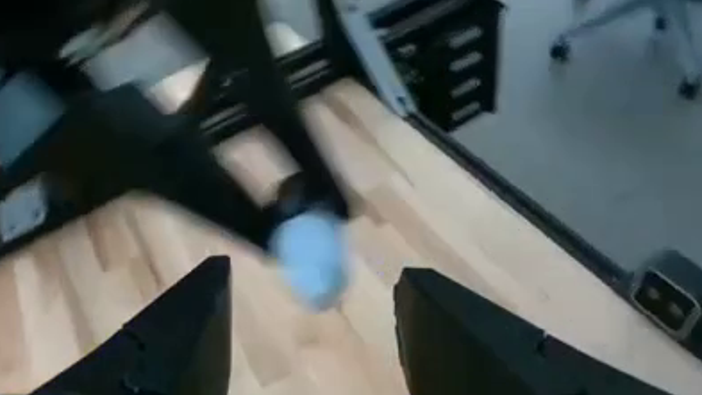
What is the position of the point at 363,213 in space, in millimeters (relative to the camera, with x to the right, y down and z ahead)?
(10, 15, 571)

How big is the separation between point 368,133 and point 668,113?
4.759 ft

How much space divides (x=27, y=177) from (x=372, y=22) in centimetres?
67.6

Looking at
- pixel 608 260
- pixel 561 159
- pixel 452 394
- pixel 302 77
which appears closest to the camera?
pixel 452 394

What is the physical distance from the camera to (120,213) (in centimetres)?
61.6

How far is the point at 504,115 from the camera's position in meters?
1.878

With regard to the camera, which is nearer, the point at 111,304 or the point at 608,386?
the point at 608,386

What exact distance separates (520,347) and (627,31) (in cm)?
224.5

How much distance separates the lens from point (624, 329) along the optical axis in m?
0.464

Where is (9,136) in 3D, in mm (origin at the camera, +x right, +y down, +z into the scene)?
(-79, -14, 123)

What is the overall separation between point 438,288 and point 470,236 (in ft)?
1.485

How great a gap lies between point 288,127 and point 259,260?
1.381 ft

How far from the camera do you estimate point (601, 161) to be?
5.578 feet

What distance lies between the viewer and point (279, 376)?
46.9 cm

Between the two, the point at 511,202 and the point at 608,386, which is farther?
the point at 511,202

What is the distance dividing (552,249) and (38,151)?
0.465 m

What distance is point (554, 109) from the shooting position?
6.100 feet

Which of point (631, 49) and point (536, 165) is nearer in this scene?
point (536, 165)

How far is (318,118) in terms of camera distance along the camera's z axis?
0.676 metres

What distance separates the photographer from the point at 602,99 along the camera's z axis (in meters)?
1.863

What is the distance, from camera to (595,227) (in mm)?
1559

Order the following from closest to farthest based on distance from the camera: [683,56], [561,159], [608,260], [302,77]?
[608,260] < [302,77] < [561,159] < [683,56]

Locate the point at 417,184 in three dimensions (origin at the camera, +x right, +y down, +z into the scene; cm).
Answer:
(6.2, -1.3, 58.7)
